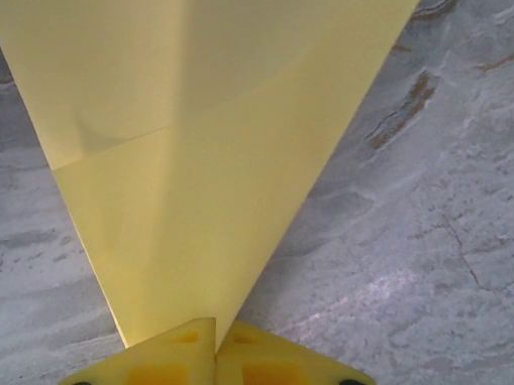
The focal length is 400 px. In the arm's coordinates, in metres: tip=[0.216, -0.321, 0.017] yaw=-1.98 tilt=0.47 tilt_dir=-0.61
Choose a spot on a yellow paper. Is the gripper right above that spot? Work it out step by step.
Yellow paper: pixel (194, 81)
Spot straight below the gripper: (211, 337)
Error right in the picture ≈ -0.004 m
Error up in the picture ≈ 0.060 m
Picture right, in the arm's axes = (cos(yaw), sin(yaw)) = (cos(-1.98), sin(-1.98)) = (-0.398, -0.917)
Picture up, in the arm's axes = (-sin(yaw), cos(yaw)) = (0.917, -0.398)
Move = error right × picture right + error up × picture up = -0.004 × (-0.398, -0.917) + 0.060 × (0.917, -0.398) = (0.057, -0.020) m
Target = tip + move = (0.216, -0.321) + (0.057, -0.020) = (0.273, -0.341) m
Distance to move = √(0.057² + (-0.020)²) = 0.060 m
Lined up (within 0.02 m)? 0.060 ≥ 0.02, so no
